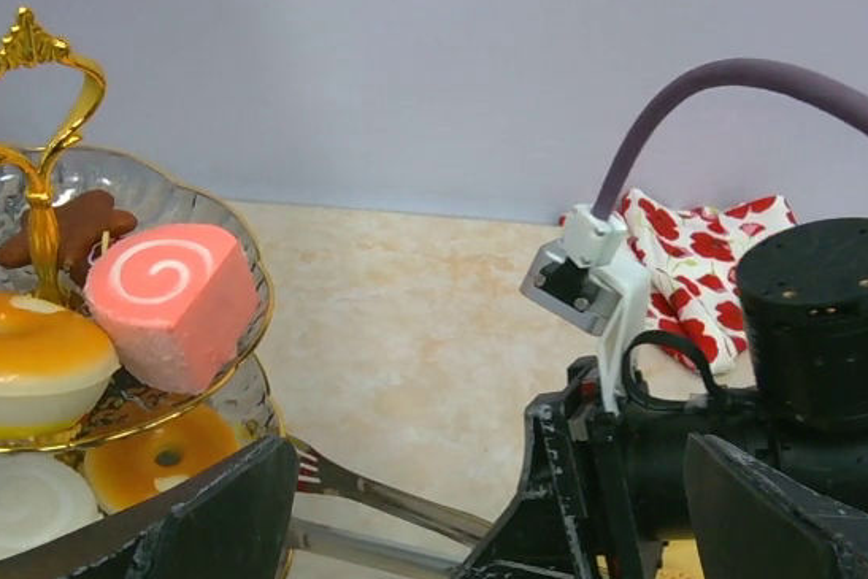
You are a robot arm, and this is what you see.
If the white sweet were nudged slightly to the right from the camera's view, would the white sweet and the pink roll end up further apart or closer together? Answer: Closer together
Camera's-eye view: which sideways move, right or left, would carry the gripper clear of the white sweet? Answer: Right
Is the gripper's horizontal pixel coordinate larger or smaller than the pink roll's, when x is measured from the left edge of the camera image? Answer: Larger
